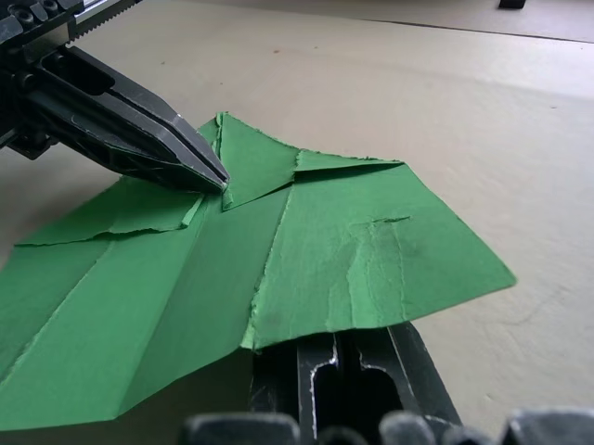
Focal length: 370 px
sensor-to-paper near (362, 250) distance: 7.4 cm
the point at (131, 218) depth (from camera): 13.0 cm
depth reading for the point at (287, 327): 6.3 cm
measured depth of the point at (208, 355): 7.0 cm
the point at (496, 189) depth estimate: 11.8 cm
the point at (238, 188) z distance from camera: 13.2 cm
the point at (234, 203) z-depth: 12.6 cm
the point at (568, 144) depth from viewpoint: 12.5 cm
